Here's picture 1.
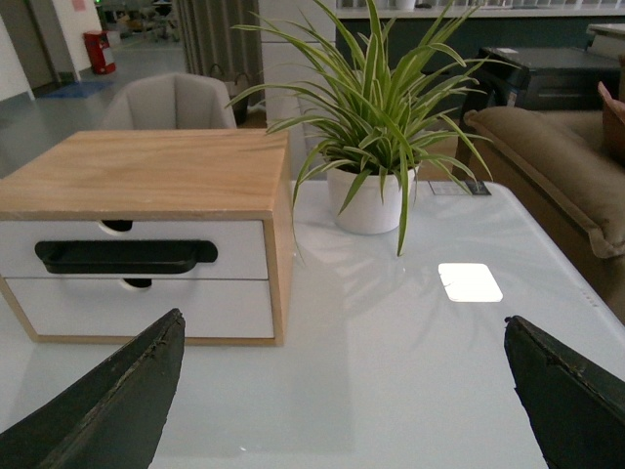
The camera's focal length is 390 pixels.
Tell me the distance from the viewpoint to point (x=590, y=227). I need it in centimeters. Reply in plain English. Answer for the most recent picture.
Roughly 97.0 centimeters from the viewpoint.
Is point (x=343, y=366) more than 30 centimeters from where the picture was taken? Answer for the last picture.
Yes
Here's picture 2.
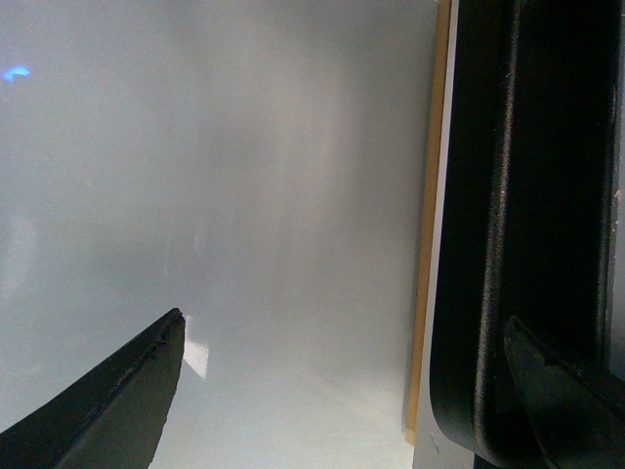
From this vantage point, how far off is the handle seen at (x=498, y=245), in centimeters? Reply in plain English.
Roughly 8.6 centimeters from the viewpoint.
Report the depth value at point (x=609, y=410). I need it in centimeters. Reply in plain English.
Point (x=609, y=410) sits about 6.9 centimeters away.
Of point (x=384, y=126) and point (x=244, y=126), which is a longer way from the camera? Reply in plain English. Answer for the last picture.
It would be point (x=384, y=126).
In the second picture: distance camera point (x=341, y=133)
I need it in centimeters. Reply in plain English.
24.8 centimeters, roughly.
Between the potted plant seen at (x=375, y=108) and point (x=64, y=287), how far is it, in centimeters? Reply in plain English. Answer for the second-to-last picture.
About 49.9 centimeters.
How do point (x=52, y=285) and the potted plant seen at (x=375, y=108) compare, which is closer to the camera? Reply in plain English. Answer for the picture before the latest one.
Point (x=52, y=285).
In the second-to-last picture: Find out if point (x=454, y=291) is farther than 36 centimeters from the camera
Yes
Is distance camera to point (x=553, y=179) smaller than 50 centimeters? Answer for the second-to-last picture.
No
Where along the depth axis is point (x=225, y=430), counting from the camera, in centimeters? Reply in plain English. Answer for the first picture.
Roughly 42.1 centimeters.
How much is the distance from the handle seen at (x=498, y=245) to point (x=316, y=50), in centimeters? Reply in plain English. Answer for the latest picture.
Somewhere around 19.5 centimeters.
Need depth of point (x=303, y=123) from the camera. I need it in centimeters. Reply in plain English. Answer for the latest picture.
The camera is 23.3 centimeters from point (x=303, y=123).
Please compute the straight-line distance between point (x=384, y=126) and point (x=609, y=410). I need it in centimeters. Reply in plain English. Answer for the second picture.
About 22.5 centimeters apart.
